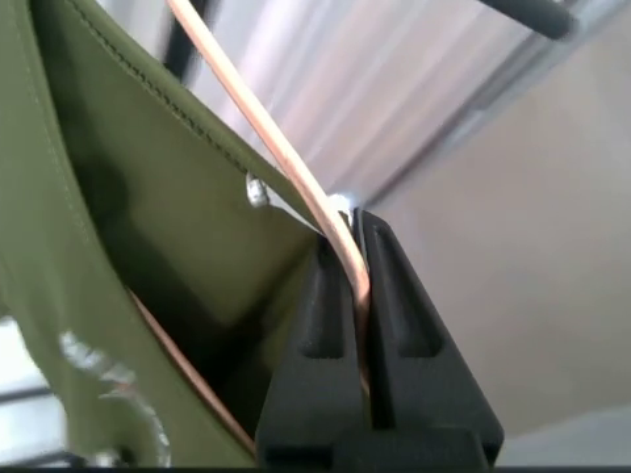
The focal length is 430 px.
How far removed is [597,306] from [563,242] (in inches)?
6.89

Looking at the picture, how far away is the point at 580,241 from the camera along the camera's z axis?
105.1 cm

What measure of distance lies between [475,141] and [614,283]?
54.7 centimetres

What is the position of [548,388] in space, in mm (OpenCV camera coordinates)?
(605, 394, 1084)

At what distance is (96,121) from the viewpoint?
0.21 meters

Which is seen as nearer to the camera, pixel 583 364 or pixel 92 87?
pixel 92 87

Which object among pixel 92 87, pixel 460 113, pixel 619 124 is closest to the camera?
pixel 92 87

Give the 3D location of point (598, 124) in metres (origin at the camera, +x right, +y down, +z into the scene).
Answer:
(0.694, -0.275, 1.023)

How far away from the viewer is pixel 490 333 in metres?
1.21

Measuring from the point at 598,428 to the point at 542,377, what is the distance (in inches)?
6.28

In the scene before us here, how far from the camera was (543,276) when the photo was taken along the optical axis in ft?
3.65

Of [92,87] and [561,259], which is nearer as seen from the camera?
[92,87]

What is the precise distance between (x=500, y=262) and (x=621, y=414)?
45.4cm

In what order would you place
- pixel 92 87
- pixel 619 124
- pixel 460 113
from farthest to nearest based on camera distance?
1. pixel 460 113
2. pixel 619 124
3. pixel 92 87

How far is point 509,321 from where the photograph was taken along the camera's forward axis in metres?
1.17

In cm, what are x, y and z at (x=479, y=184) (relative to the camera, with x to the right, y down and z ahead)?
(49.3, -15.6, 127.1)

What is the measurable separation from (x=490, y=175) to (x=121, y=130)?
1207mm

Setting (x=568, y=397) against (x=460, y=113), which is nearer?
(x=568, y=397)

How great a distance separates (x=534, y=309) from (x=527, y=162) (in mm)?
402

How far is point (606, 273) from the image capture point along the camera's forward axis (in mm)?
1004

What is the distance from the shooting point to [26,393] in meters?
0.96

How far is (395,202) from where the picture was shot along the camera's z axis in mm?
1497

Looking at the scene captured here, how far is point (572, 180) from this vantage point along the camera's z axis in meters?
1.07
